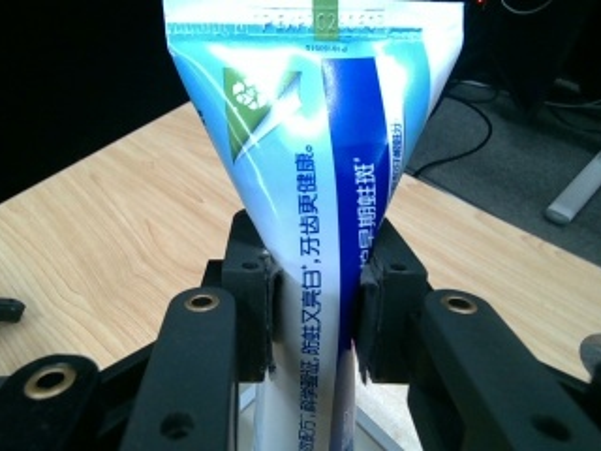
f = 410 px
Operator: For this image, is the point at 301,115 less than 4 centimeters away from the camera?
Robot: No.
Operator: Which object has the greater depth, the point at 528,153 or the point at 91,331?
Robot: The point at 528,153.
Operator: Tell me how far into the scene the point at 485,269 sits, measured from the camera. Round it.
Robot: 37 centimeters.
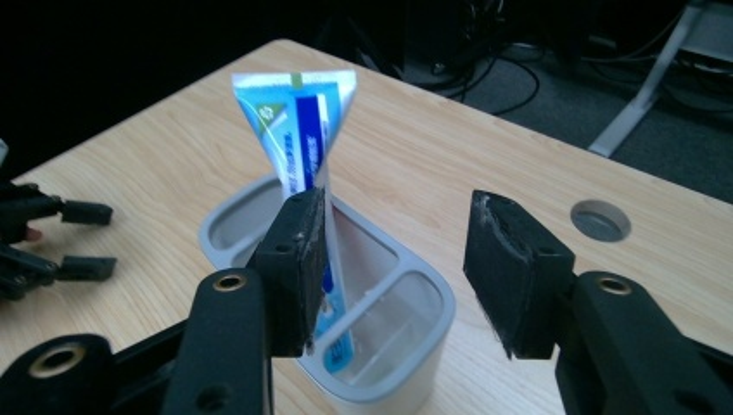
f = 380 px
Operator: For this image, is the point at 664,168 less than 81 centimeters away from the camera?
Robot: No.
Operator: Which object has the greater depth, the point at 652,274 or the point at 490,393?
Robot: The point at 652,274.
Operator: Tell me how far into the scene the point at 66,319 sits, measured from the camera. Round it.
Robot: 32 centimeters.
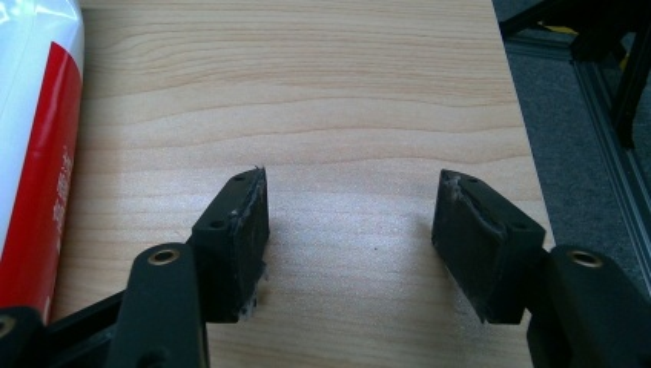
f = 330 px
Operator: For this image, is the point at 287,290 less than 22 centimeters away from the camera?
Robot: Yes.
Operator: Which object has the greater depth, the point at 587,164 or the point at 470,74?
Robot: The point at 587,164.
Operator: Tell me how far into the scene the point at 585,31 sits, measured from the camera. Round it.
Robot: 104 centimeters.
